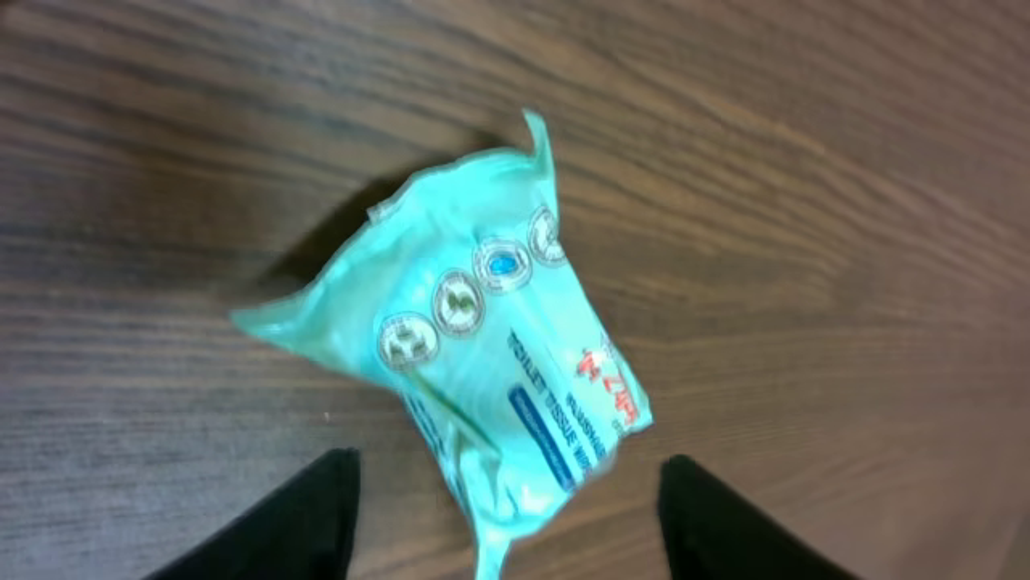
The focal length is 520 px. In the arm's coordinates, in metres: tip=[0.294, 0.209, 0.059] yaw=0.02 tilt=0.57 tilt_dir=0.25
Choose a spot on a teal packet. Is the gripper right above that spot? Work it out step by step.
Teal packet: pixel (441, 311)
Going straight down, the gripper lands at: (447, 413)
Gap right in the image ≈ 0.001 m
Gap up in the image ≈ 0.022 m
Image right, in the arm's axes = (cos(yaw), sin(yaw)) = (cos(0.02), sin(0.02)) = (1.000, 0.020)
Image up, in the arm's axes = (-sin(yaw), cos(yaw)) = (-0.020, 1.000)
Move = gap right × image right + gap up × image up = 0.001 × (1.000, 0.020) + 0.022 × (-0.020, 1.000) = (0.001, 0.022) m
Target = tip + move = (0.294, 0.209) + (0.001, 0.022) = (0.295, 0.231) m
Length of the move = √(0.001² + 0.022²) = 0.022 m
Lined up (within 0.02 m)? 0.022 ≥ 0.02, so no
